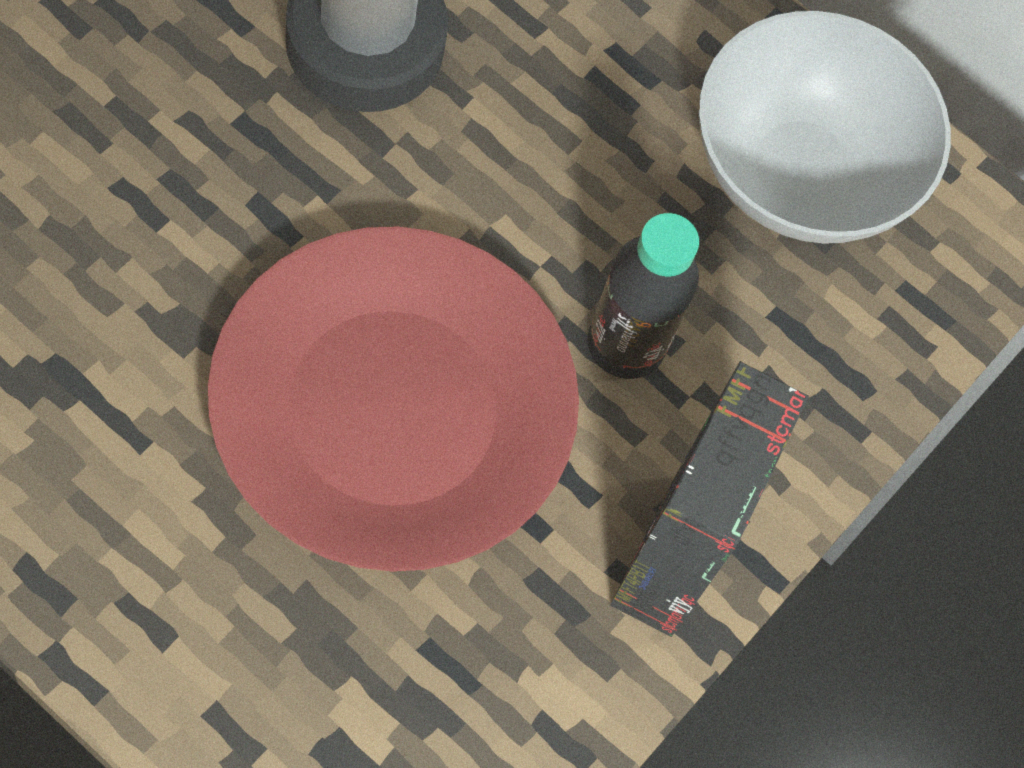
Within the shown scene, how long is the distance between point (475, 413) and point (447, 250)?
95mm

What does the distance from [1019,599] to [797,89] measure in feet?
3.38

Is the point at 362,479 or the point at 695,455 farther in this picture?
the point at 362,479

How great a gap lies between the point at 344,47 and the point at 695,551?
1.268ft

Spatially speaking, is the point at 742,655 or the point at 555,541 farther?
the point at 742,655

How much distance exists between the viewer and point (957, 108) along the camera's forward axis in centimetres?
142.4

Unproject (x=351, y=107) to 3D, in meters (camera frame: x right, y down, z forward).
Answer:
(-0.095, -0.163, 1.202)

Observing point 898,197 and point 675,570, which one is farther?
point 898,197

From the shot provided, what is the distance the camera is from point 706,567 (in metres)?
1.00

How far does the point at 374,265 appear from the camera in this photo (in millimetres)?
1157

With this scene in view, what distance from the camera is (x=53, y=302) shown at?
1.14 m

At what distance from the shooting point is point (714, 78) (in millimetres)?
1191

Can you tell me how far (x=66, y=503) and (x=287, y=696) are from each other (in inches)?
6.30

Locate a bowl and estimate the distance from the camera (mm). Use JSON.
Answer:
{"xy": [823, 126], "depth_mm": 1238}

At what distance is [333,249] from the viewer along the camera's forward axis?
1.15 metres

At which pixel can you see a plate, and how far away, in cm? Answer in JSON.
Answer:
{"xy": [393, 398], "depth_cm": 113.9}

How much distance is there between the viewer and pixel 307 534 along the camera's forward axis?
3.562 ft

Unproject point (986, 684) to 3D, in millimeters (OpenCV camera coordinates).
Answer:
(484, 306, 2077)

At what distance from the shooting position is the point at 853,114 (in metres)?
1.24
